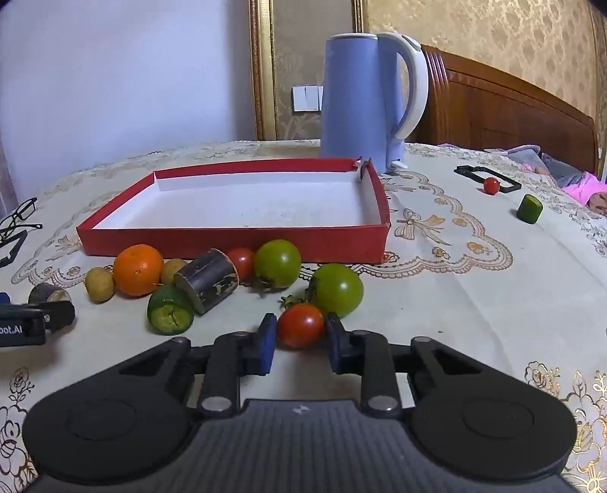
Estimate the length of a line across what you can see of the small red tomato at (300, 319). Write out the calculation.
Physical size ≈ 2.3 cm
Edge pixels: (300, 303), (300, 348)
Apparent size = 348 − 303 = 45 px
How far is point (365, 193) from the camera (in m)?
0.322
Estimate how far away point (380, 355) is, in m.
0.079
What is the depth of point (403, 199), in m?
0.329
